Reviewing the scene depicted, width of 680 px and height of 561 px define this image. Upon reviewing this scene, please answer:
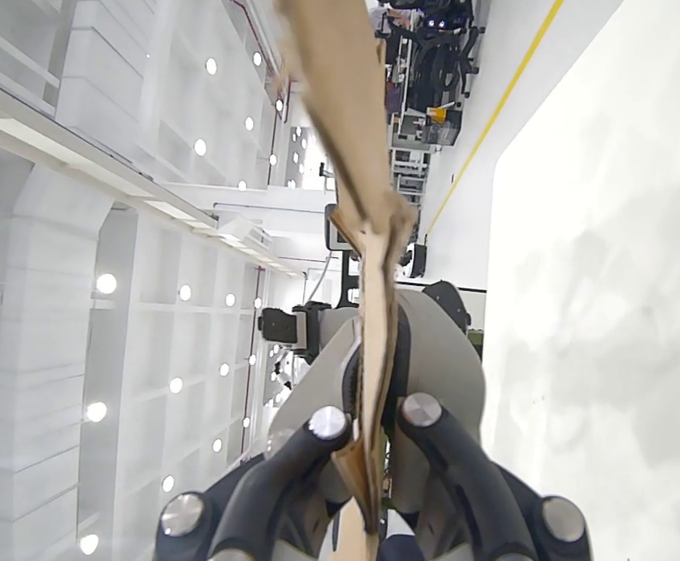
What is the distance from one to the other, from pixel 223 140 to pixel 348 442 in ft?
23.397

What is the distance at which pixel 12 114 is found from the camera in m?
3.171

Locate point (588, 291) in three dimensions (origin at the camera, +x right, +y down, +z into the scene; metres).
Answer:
(0.214, 0.008, 0.304)

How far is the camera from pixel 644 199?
24.0cm

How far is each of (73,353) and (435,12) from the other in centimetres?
517.5

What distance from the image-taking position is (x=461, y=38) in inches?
131.73

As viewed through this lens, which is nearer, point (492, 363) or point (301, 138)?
point (492, 363)

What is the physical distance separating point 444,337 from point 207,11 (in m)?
6.868

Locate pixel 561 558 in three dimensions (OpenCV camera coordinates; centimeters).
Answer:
(3.7, 4.7, 5.4)

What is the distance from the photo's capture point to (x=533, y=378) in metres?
0.396

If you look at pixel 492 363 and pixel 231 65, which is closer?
pixel 492 363

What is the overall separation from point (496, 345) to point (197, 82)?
6.204 metres

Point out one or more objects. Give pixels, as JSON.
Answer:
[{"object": "cardboard", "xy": [367, 295]}]

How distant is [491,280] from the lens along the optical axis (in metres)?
0.592

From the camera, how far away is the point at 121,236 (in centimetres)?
532.7

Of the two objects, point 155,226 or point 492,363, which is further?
point 155,226

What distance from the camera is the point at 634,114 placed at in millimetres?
257

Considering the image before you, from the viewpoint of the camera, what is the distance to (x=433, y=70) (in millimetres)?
3509
